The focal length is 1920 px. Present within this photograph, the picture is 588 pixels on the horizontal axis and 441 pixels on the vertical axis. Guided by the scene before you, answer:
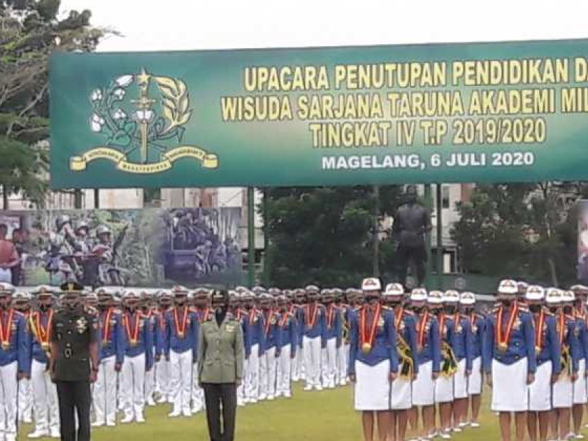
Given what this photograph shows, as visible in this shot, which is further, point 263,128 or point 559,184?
point 559,184

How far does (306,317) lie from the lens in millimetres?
38141

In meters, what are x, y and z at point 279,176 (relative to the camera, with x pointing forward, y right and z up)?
(43.76, -0.33, 1.00)

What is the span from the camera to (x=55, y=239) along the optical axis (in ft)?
150

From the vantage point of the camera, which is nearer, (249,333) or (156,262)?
(249,333)

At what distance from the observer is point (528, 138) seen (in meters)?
42.8

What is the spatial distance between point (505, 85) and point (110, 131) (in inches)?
358

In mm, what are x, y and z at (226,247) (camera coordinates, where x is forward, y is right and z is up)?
(44443, -1554, -632)

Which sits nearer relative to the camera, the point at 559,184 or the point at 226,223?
the point at 226,223

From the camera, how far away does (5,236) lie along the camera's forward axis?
46.1 m

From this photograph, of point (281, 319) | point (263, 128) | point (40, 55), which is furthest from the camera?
point (40, 55)

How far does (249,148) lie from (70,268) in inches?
209

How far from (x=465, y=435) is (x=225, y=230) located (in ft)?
66.1

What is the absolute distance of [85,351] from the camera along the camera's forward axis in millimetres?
22346

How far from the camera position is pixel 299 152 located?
43.7 meters

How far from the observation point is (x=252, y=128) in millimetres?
43867

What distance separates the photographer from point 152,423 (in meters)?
27.8

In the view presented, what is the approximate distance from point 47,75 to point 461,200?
18827 mm

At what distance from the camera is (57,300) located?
24.3 metres

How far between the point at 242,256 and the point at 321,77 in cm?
674

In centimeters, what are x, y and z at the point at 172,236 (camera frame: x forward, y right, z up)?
(4480, -284, -38)

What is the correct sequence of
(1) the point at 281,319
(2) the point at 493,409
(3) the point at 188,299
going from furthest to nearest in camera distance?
(1) the point at 281,319, (3) the point at 188,299, (2) the point at 493,409

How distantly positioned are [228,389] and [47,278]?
24.1 metres
